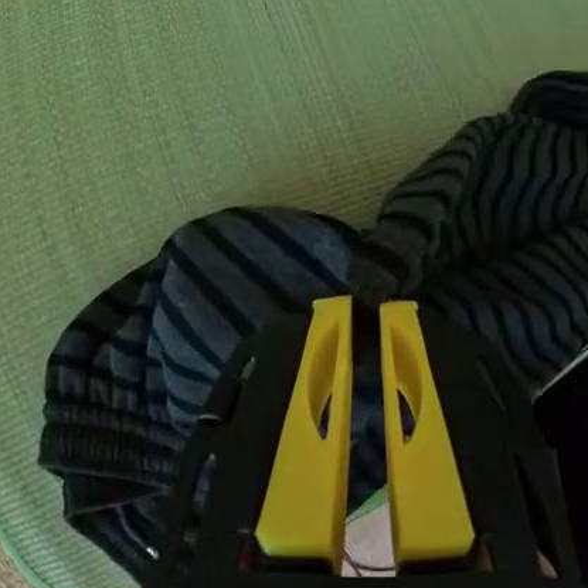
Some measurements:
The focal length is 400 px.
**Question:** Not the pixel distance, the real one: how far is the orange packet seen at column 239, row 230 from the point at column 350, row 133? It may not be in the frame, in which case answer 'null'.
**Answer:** null

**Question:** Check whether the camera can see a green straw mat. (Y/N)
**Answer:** Y

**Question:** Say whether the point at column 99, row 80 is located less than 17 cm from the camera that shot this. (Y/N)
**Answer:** N

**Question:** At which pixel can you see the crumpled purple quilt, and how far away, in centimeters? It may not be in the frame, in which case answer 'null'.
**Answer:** null

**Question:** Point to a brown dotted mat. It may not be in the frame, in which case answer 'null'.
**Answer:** null

